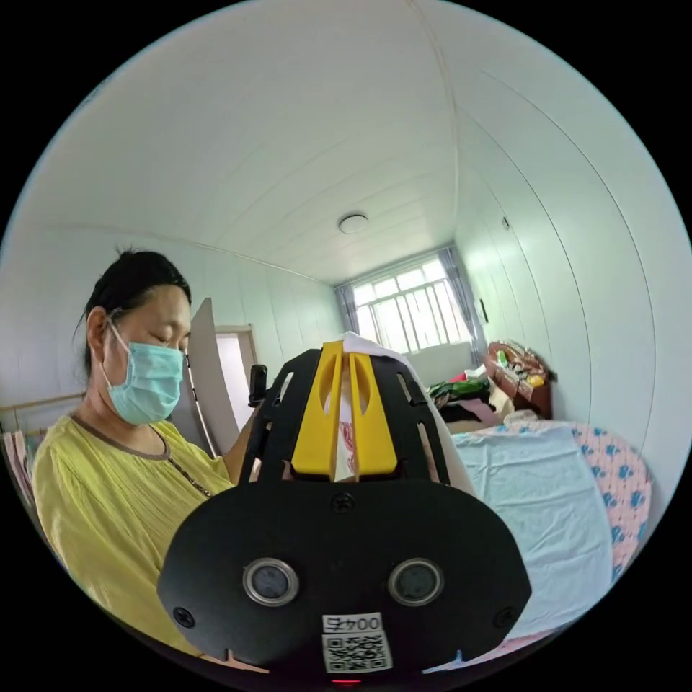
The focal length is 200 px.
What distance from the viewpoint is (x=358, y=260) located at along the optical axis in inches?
146.27

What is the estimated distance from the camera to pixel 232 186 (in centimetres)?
134.7

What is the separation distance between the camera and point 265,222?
2.059 metres

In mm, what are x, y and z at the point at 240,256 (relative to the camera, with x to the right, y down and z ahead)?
(-1622, -1434, 2613)

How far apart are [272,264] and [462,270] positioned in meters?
3.506

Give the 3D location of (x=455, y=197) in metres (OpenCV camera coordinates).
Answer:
(1.470, -2.070, 2.007)

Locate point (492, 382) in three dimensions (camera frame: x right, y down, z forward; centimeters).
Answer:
(191.1, 41.4, 221.4)

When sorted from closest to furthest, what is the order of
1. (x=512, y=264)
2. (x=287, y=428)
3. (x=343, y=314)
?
(x=287, y=428), (x=512, y=264), (x=343, y=314)

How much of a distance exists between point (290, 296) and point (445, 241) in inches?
123.09

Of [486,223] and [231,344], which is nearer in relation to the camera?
[486,223]

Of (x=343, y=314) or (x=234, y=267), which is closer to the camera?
(x=234, y=267)

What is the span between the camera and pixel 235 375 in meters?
2.520

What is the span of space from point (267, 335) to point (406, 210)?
2.727 m

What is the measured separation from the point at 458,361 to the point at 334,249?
3.030 m

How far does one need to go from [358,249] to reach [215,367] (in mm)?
2955

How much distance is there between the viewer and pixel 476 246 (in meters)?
2.173

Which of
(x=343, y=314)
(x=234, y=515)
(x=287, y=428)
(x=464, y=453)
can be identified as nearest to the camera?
(x=234, y=515)

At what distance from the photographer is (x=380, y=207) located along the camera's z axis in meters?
2.235

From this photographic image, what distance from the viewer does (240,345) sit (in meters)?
2.653

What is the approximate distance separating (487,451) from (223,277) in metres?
3.310

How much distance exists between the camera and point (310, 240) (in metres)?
2.715

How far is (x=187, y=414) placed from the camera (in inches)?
68.43

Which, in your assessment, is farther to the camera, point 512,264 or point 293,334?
point 293,334
